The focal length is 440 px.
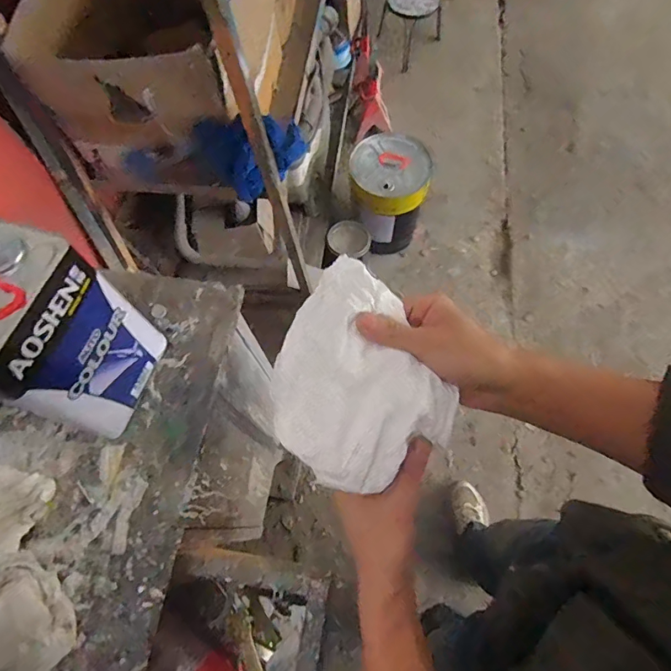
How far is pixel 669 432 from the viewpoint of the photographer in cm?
31.0

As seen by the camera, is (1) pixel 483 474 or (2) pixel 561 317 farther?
(2) pixel 561 317

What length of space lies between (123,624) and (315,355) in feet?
1.505

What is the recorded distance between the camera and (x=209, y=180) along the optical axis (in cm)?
93.2

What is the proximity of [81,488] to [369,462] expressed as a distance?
0.475 meters

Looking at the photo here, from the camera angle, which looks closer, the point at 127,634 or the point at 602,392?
the point at 602,392

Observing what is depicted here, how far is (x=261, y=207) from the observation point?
4.164 ft

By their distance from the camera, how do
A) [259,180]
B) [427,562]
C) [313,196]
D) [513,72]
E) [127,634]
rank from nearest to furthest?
[127,634] → [259,180] → [427,562] → [313,196] → [513,72]

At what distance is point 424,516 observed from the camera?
53.84 inches

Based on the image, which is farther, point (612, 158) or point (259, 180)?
point (612, 158)

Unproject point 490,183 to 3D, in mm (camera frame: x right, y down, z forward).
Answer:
(602, -591, 1711)

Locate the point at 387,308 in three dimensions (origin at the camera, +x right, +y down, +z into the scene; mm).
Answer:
(41, -21, 350)

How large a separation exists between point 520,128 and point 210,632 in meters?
2.025

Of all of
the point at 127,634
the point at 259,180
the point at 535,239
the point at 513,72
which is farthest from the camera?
the point at 513,72

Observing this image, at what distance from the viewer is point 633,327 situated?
4.948ft

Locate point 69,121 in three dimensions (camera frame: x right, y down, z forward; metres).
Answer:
(-0.511, -0.411, 0.843)

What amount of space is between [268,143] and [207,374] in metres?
0.452

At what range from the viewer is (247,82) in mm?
690

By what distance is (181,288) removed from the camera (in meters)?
0.715

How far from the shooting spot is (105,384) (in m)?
0.554

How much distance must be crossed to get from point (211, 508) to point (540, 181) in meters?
1.663

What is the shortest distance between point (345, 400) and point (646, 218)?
1.729m

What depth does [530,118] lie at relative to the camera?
72.93 inches
